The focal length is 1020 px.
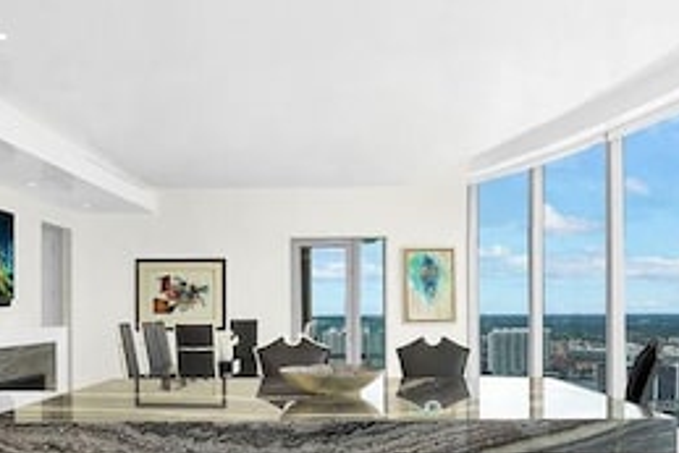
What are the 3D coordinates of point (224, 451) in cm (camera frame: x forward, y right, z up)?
(267, -30, -60)

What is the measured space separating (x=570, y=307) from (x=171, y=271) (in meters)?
4.99

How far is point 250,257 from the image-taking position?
11295 mm

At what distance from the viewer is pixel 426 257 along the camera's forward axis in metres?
11.1

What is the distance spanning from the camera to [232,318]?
444 inches

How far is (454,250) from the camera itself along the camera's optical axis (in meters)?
11.1

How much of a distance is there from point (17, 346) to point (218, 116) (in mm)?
3440

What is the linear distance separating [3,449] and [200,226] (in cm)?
886

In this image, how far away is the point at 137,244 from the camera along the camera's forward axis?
1150 cm

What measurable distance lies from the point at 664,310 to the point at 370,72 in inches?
93.5

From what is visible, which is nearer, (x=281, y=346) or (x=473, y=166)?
(x=281, y=346)

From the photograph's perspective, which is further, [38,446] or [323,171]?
[323,171]

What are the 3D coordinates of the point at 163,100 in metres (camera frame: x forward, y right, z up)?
(6.23, -1.05, 0.75)

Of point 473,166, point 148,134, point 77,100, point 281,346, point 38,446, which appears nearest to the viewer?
point 38,446

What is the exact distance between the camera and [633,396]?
3559mm

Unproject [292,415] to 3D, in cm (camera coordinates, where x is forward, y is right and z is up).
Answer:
(278, -13, -52)

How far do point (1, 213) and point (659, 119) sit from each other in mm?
5717

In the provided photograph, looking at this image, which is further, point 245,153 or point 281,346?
point 245,153

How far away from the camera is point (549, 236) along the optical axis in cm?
904

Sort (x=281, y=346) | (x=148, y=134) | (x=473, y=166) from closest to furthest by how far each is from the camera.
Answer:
(x=281, y=346) < (x=148, y=134) < (x=473, y=166)

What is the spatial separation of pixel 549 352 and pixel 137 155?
12.8 ft

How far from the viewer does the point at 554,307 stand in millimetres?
8673

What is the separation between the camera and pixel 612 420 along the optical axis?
2621 millimetres
